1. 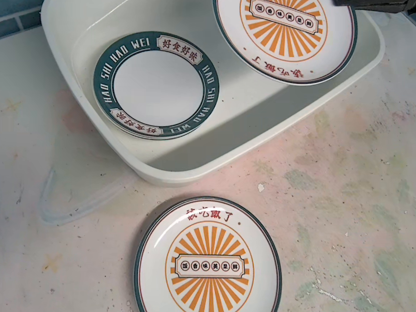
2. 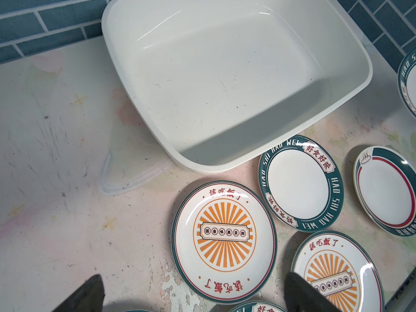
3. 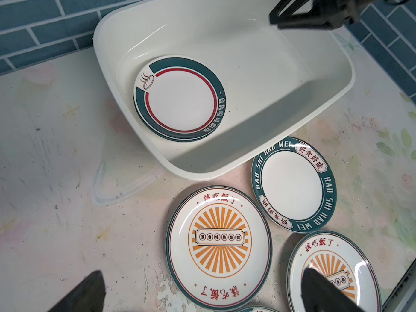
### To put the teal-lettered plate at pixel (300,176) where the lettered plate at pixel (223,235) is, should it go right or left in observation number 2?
Left

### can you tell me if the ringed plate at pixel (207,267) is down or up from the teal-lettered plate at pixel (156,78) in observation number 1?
Down

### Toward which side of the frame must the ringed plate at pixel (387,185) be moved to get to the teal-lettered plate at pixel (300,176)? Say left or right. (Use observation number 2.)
Left

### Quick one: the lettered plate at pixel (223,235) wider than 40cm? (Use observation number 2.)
No

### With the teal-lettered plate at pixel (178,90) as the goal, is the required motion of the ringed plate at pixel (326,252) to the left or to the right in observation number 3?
Left

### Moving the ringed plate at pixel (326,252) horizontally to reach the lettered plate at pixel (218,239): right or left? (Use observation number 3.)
Left

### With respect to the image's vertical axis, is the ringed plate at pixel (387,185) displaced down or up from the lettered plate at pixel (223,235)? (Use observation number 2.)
Up

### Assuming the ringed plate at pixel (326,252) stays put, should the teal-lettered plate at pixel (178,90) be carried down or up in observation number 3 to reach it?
Down

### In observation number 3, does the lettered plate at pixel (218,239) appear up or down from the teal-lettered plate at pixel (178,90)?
Down

